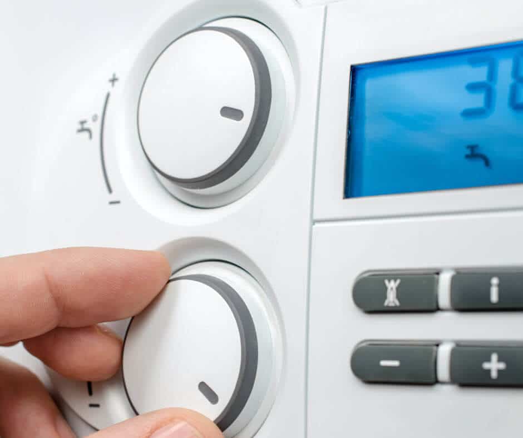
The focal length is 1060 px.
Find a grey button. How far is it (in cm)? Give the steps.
Pixel: (396, 293)
Edge pixels: (352, 293), (437, 292)
Apparent size = √((437 - 352)² + (293 - 292)²) = 85 px
True size ≈ 1.8 cm
Depth = focal length × true size / apparent size = 1060 × 1.8 / 85 = 22.4 cm
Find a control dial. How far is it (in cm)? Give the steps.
Pixel: (211, 107)
Edge pixels: (178, 194), (245, 20)
Apparent size = √((245 - 178)² + (194 - 20)²) = 186 px
True size ≈ 4.4 cm
Depth = focal length × true size / apparent size = 1060 × 4.4 / 186 = 25.1 cm
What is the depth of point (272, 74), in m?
0.251
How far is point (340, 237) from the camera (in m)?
0.236
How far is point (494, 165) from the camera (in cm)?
22.6
